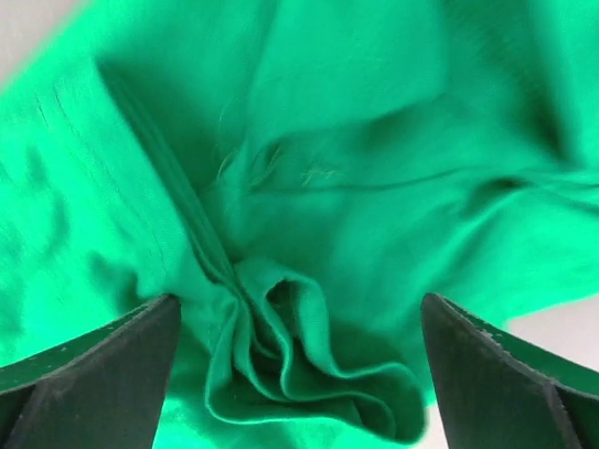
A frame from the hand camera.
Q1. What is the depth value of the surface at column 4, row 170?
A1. Around 138 millimetres.

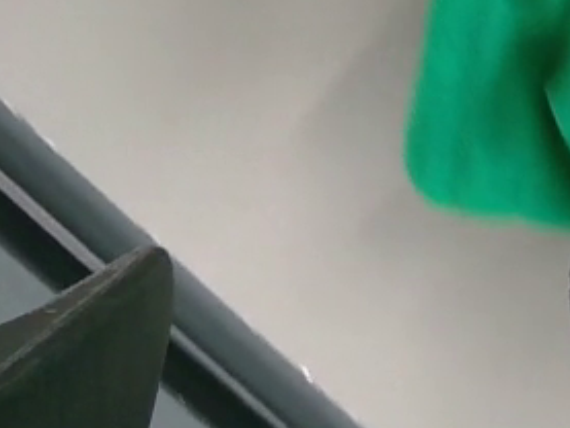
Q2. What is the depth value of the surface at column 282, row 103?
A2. Around 190 millimetres.

